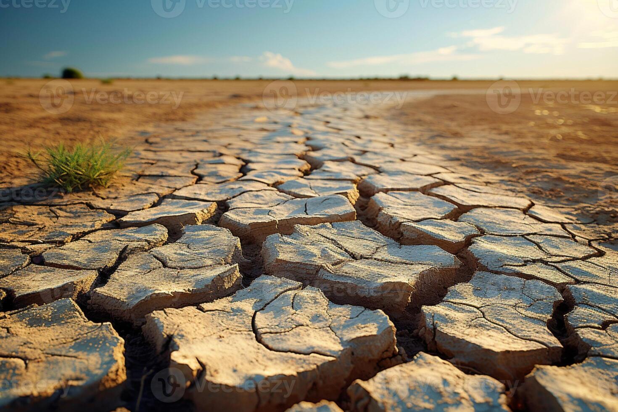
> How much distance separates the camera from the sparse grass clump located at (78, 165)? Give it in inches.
roughly 55.3 inches
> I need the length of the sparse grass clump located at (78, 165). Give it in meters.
roughly 0.270 meters
